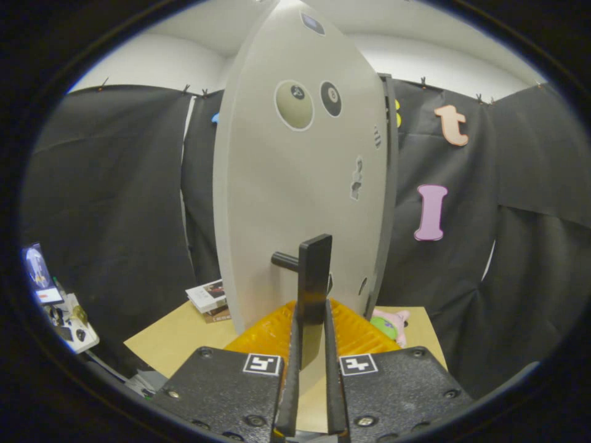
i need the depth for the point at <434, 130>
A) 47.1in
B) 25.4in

B) 25.4in

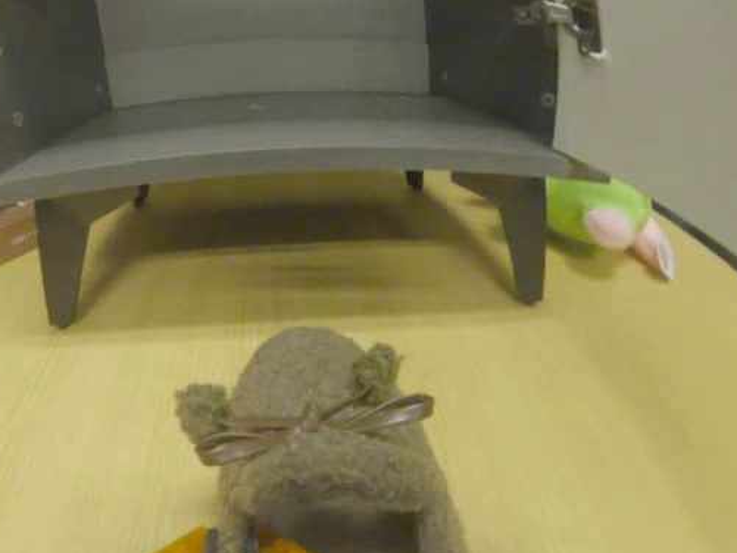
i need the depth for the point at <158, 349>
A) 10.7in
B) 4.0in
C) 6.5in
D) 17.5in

A) 10.7in

